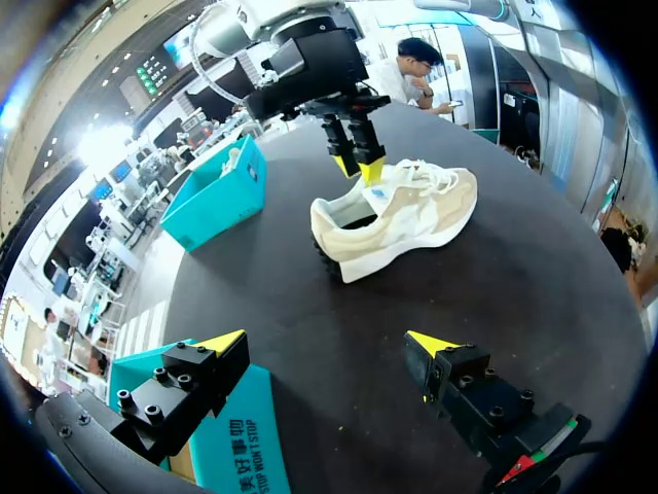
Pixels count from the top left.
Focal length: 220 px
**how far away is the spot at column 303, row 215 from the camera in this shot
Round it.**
47 cm

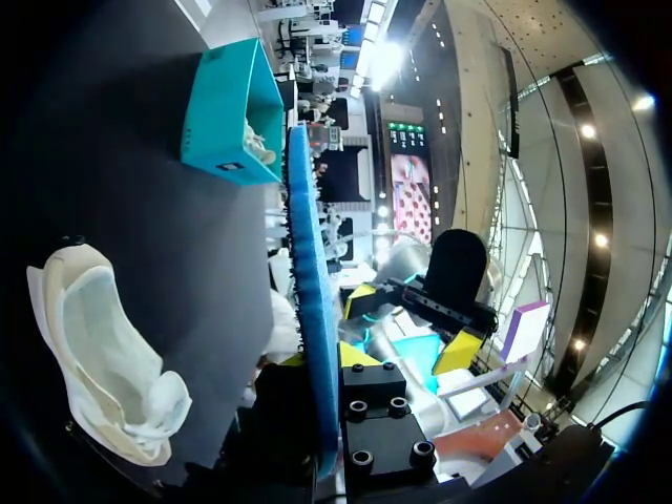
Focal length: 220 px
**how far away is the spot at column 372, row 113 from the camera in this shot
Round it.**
593 cm

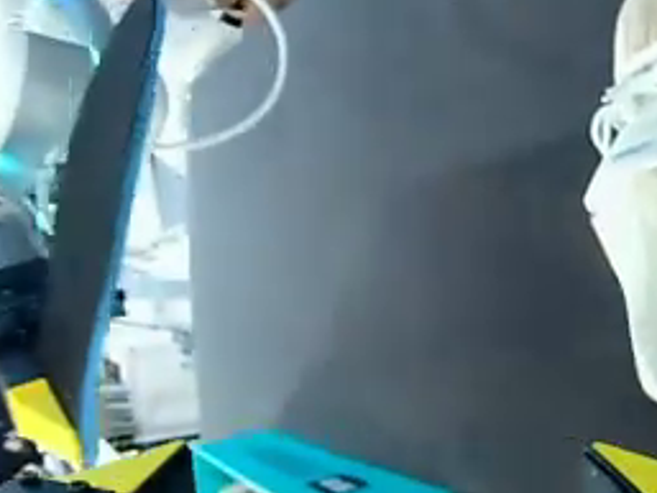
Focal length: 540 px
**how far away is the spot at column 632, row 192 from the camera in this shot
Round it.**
28 cm

